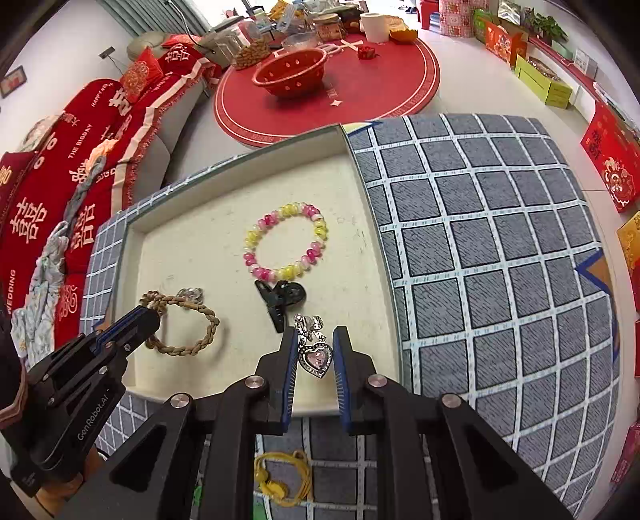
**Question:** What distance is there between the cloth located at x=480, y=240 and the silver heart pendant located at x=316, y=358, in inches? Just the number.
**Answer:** 5.7

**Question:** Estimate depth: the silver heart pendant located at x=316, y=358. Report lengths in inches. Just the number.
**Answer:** 4.7

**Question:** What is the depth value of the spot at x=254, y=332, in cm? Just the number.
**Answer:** 18.3

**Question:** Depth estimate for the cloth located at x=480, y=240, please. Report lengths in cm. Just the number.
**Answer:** 15.1

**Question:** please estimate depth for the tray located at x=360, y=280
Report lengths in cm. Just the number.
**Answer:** 17.1

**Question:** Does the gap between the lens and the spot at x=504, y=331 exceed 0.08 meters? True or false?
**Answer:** true

